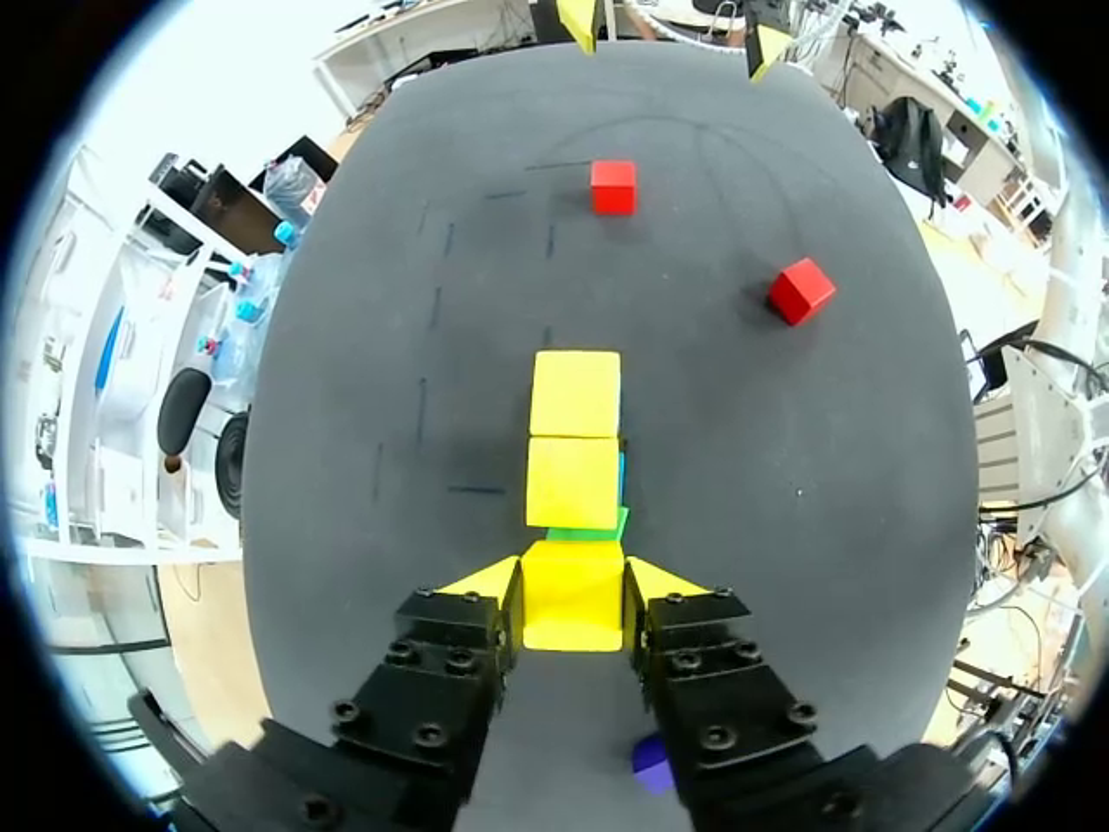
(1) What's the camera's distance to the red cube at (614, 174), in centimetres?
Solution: It's roughly 21.4 centimetres from the lens.
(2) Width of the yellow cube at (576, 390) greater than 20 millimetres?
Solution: yes
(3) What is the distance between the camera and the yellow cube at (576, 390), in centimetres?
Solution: That's 12.6 centimetres.
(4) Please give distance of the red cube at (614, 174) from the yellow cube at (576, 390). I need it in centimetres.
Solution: roughly 19.0 centimetres
